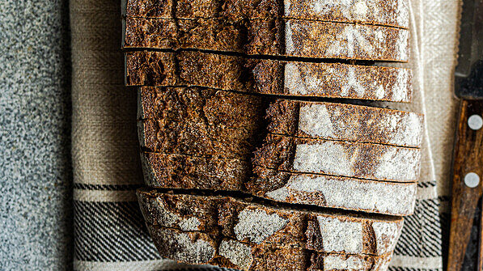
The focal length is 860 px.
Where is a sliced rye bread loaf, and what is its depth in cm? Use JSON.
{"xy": [281, 116], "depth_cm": 37.1}
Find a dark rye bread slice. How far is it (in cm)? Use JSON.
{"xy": [269, 74], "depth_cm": 36.9}
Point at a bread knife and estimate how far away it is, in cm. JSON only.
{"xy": [476, 98], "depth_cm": 43.6}
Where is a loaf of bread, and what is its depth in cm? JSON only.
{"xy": [269, 7], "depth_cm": 36.7}
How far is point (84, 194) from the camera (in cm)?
43.3
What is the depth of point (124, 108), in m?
0.432
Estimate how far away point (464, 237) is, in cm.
43.6
